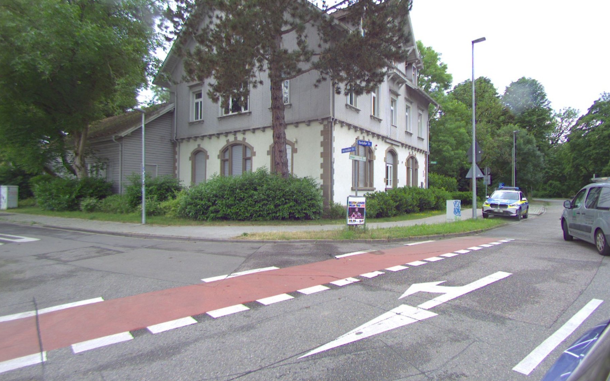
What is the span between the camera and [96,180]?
20.1m

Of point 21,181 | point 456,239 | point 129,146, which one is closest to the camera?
point 456,239

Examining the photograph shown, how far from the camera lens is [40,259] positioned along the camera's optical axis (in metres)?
7.69

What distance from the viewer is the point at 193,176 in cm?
2266

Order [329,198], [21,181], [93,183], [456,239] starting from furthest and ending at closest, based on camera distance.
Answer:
[21,181]
[93,183]
[329,198]
[456,239]

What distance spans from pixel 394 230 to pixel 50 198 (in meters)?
19.9

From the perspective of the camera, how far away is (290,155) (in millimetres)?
17923

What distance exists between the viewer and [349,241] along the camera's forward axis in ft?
32.8

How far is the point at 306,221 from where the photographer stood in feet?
45.1

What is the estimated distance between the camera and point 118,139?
2131cm

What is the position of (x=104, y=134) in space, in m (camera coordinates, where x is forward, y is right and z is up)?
(22.00, -13.16, 3.57)

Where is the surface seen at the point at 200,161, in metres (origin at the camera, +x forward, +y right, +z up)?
(22.44, -7.02, 1.89)

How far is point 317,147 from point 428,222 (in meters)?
6.19

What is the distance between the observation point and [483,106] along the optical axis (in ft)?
130

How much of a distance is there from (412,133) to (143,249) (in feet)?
71.3

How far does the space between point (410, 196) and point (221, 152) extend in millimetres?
11581

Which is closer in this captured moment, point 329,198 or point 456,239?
point 456,239

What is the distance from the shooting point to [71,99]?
1936 cm

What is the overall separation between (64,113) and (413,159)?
78.8 feet

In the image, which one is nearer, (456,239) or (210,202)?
(456,239)

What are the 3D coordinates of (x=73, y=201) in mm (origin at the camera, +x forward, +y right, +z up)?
(19290, -13323, -583)

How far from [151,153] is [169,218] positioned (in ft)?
33.1

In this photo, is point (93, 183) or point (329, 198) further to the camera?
point (93, 183)
